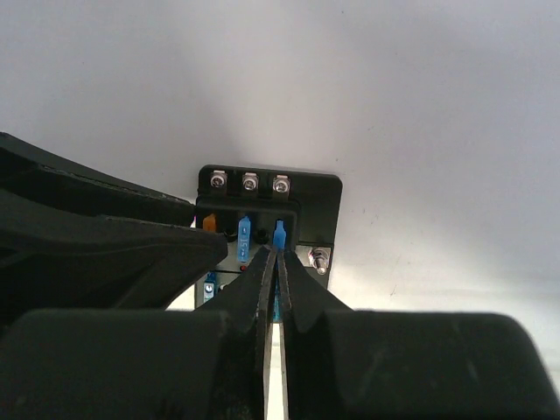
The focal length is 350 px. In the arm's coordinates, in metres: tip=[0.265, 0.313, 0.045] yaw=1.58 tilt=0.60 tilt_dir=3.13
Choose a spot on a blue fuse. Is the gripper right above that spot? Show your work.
Blue fuse: pixel (278, 240)
Going straight down, the gripper lands at: (270, 241)
Error right in the image ≈ 0.004 m
Error up in the image ≈ 0.003 m
Image right, in the arm's axes = (cos(yaw), sin(yaw)) = (cos(1.58), sin(1.58)) = (-0.009, 1.000)
Image up, in the arm's axes = (-sin(yaw), cos(yaw)) = (-1.000, -0.009)
Move = error right × image right + error up × image up = 0.004 × (-0.009, 1.000) + 0.003 × (-1.000, -0.009) = (-0.003, 0.004) m
Goal = tip + move = (0.265, 0.313) + (-0.003, 0.004) = (0.262, 0.317) m
Distance to move = √((-0.003)² + 0.004²) = 0.005 m
Lined up (within 0.02 m)? 0.005 < 0.02, so yes
